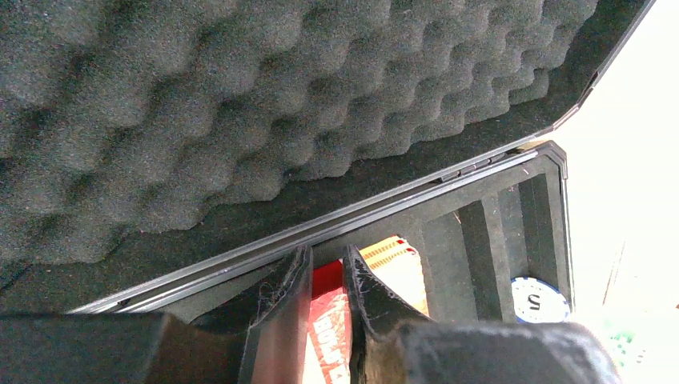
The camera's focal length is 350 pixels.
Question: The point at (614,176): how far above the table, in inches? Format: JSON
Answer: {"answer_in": 0.0}

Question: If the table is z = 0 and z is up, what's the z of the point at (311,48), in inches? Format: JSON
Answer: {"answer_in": 3.1}

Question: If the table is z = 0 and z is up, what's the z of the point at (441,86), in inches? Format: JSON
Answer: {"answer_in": 2.5}

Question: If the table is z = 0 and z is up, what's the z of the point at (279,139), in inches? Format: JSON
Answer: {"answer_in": 2.4}

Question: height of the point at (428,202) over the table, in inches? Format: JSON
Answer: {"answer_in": 2.1}

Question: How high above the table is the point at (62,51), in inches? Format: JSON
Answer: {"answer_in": 3.5}

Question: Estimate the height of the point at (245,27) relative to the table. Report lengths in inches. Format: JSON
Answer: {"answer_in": 3.4}

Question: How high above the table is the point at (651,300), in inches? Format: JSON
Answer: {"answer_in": 0.0}

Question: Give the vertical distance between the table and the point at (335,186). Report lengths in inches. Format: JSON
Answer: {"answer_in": 2.0}

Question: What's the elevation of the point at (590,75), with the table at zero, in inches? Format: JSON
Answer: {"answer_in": 2.9}

